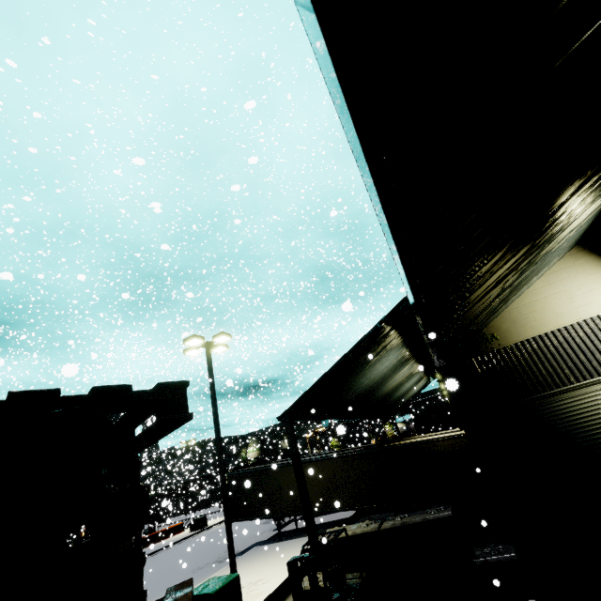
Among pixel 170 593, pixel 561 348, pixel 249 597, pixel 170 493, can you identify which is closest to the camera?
pixel 170 593

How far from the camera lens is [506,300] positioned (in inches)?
331

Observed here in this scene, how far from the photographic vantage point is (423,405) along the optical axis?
7256cm

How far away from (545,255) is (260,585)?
15025 mm

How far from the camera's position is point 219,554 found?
66.6 feet

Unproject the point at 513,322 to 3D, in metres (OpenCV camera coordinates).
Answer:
(6.54, 0.68, 9.24)

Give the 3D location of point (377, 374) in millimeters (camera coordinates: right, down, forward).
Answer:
(3938, 3747, 15273)

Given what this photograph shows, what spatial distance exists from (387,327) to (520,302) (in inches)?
165

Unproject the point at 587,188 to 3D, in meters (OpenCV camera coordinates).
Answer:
(5.01, -1.96, 5.25)

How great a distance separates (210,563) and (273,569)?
8127mm

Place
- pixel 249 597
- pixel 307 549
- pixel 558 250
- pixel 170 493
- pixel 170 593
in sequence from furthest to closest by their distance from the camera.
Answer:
pixel 170 493 → pixel 249 597 → pixel 558 250 → pixel 307 549 → pixel 170 593

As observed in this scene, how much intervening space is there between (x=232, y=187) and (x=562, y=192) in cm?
507

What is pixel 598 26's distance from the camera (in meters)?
2.21

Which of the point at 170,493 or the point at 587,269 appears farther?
the point at 170,493

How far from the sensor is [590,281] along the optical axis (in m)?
8.76

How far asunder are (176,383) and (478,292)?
568cm

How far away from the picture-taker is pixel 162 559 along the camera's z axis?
957 inches

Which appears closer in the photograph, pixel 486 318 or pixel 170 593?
pixel 170 593

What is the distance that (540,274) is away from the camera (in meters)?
8.88

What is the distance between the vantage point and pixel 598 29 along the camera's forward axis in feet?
7.31

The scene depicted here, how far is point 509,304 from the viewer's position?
9242 millimetres

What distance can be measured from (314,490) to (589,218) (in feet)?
59.0

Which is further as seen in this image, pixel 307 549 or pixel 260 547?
pixel 260 547
